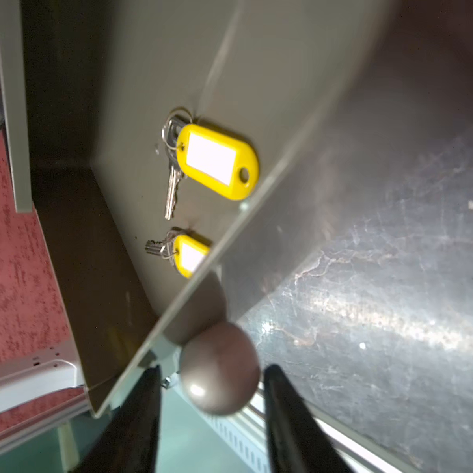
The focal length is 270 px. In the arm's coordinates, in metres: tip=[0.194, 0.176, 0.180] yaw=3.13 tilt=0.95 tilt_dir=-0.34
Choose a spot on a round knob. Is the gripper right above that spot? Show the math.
Round knob: pixel (219, 369)
Spot straight below the gripper: (398, 276)
Offset right in the picture ≈ 0.010 m (measured parallel to the ground, though from here the point appears left of the landing spot)
Offset up in the picture ≈ 0.013 m (measured parallel to the ground, though from here the point appears below the landing spot)
Picture right, in the arm's axes = (cos(yaw), sin(yaw)) = (cos(3.13), sin(3.13)) = (-1.000, 0.012)
Picture up, in the arm's axes = (-sin(yaw), cos(yaw)) = (-0.012, -1.000)
Move = offset right * picture right + offset up * picture up = 0.010 * (-1.000, 0.012) + 0.013 * (-0.012, -1.000) = (-0.010, -0.013) m
Target = tip + move = (0.194, 0.176) + (-0.010, -0.013) = (0.184, 0.163) m
Length of the move = sqrt((-0.010)^2 + (-0.013)^2) = 0.016 m
Lined up (within 0.02 m)? 0.016 < 0.02, so yes
